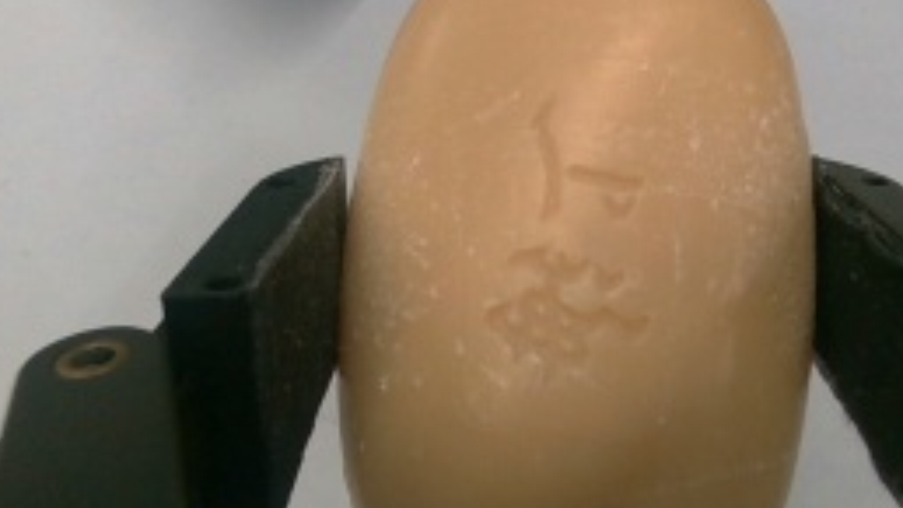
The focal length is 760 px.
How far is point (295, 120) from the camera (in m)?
0.209
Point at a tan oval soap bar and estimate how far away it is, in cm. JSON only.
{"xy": [579, 236], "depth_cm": 8.4}
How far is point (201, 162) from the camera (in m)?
0.209
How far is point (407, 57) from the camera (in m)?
0.100
